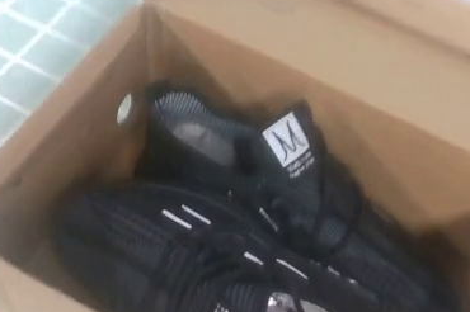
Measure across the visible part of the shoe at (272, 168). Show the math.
Real size ≈ 23.5 cm
Edge pixels: (148, 97), (420, 253)
Size in pixels = √((420 - 148)² + (253 - 97)²) = 314 px
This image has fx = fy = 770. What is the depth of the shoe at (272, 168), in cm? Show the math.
Distance = focal length × real size / size in pixels = 770 × 23.5 / 314 = 57.6 cm
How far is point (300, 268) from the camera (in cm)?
50.8
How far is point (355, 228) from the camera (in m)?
0.555
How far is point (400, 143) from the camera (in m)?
0.559
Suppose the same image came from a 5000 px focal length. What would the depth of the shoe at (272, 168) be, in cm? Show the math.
Distance = focal length × real size / size in pixels = 5000 × 23.5 / 314 = 374.2 cm
